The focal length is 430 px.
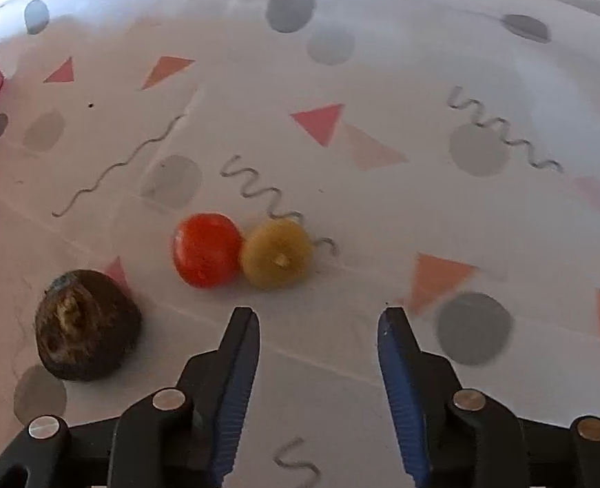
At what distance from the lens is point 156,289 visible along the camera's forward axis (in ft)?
0.570

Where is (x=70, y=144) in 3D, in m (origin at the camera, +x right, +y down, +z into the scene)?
(-0.132, -0.054, 0.213)

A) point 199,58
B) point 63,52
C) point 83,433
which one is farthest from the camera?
point 63,52

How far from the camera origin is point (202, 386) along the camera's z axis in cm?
8.6

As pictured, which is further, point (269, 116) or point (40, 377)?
point (269, 116)

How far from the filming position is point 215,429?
75 millimetres

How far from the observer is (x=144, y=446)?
66 mm

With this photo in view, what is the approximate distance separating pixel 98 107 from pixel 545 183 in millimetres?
247

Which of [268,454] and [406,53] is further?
[406,53]

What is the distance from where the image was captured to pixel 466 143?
7.41 inches

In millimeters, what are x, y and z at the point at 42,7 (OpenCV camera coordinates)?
(-214, -186, 259)

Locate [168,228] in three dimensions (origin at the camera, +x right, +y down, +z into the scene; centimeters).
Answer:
(-5.9, -0.6, 18.5)

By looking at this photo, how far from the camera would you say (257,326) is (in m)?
0.116

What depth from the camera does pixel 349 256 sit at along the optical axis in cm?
17.2

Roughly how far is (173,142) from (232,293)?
0.291ft

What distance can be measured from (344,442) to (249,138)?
143 mm

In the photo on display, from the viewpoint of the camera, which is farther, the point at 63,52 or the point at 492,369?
the point at 63,52

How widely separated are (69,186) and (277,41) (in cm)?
14.4

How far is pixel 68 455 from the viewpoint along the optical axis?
66mm

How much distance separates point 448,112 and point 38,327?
214mm

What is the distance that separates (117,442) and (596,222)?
202 millimetres

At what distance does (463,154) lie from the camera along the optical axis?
186 millimetres

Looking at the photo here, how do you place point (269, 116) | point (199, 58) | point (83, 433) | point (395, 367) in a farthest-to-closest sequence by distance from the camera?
point (199, 58)
point (269, 116)
point (395, 367)
point (83, 433)
